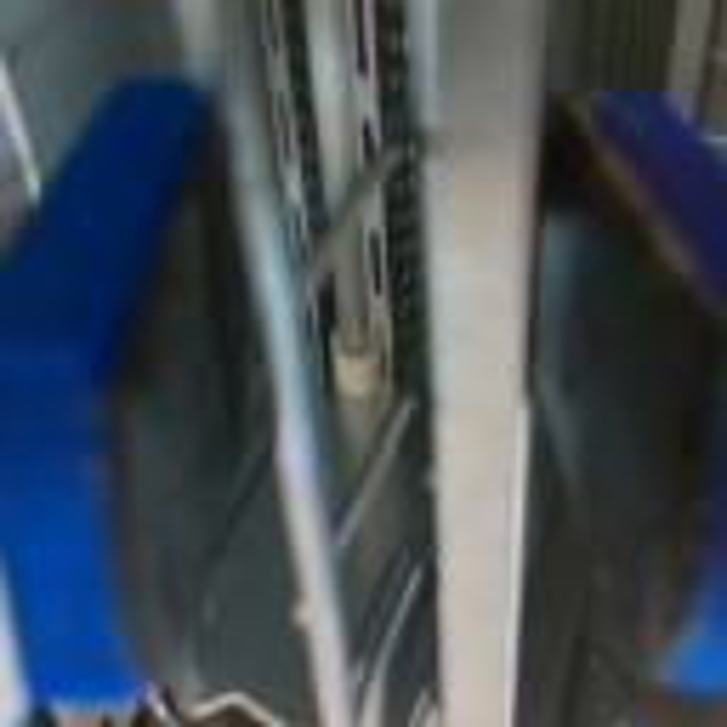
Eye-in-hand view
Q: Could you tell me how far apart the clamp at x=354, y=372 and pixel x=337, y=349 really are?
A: 0.3 in
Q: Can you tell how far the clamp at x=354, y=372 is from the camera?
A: 8.5 in
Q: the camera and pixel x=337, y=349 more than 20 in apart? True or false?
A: false
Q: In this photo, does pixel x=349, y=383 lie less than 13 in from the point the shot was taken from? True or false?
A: true
